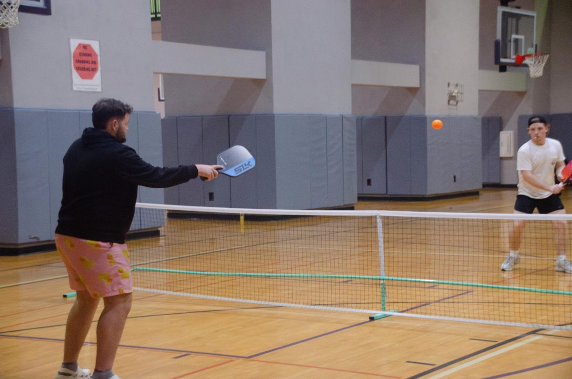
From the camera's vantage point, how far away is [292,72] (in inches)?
639

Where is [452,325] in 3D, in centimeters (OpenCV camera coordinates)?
(137, 112, 620)

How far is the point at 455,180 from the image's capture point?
21422 millimetres

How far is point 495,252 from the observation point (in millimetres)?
10781

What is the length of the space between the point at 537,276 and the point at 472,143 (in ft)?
45.0

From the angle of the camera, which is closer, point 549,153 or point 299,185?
point 549,153

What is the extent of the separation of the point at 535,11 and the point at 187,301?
18891mm

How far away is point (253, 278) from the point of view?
890 cm

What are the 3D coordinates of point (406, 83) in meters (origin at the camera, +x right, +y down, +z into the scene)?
(3.17, -2.78, 19.72)

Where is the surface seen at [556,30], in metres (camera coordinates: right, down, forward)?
(8.88, -5.23, 24.72)

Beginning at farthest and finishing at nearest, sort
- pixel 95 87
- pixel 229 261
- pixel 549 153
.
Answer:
pixel 95 87 → pixel 229 261 → pixel 549 153

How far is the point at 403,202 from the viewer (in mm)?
20203

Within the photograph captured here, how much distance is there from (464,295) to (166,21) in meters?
12.0

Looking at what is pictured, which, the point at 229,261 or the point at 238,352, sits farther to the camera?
the point at 229,261

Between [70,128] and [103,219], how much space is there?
841cm

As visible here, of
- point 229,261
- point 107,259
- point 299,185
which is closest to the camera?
point 107,259

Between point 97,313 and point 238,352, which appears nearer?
point 238,352

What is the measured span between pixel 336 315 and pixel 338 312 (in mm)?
151

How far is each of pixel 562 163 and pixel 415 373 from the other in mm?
4649

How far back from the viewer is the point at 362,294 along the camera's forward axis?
305 inches

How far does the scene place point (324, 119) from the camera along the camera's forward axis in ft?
55.5

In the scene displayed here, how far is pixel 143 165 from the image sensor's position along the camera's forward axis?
432 centimetres

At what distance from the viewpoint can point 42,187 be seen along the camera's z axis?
12.0 metres
